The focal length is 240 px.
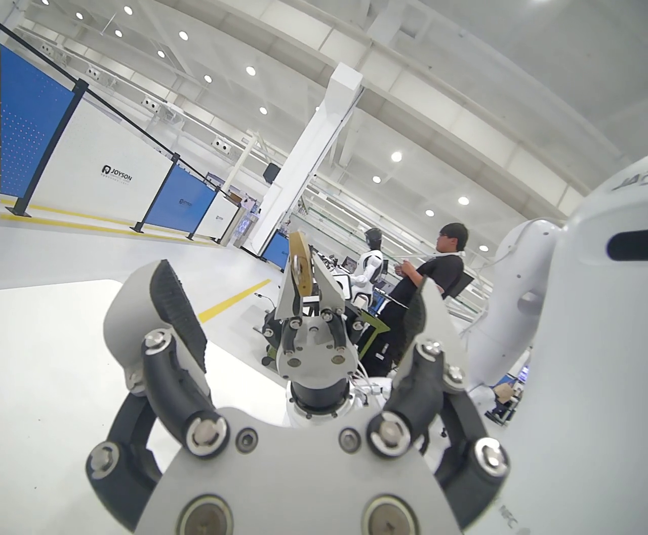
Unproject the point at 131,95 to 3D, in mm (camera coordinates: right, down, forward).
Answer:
(-4207, -4201, 5448)

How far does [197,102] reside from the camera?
5.902 meters

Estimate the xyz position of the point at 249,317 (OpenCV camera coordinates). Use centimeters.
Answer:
(-66.1, 54.4, 281.3)

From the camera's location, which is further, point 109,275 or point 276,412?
point 109,275

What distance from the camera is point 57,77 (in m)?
1.471

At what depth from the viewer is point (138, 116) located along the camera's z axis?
5.574m

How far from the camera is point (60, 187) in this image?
1.943 m

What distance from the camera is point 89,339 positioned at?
0.414 meters

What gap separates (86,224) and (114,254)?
0.540 metres

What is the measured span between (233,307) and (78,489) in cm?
260.6

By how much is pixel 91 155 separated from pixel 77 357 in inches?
101.78

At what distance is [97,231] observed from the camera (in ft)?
7.513

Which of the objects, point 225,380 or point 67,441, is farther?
point 225,380

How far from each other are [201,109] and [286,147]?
234.1 cm

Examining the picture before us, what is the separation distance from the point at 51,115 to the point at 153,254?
149.1 centimetres

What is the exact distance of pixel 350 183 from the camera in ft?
20.161

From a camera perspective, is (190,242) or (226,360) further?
(190,242)

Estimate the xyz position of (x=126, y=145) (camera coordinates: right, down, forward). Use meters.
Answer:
(-1.798, -1.250, 2.308)

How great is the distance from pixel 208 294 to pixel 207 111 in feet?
18.308

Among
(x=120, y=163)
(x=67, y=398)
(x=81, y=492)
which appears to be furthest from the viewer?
(x=120, y=163)

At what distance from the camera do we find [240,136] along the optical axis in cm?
608.5

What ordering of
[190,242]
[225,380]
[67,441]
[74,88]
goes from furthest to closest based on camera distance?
1. [190,242]
2. [74,88]
3. [225,380]
4. [67,441]

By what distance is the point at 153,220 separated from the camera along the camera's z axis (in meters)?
3.316
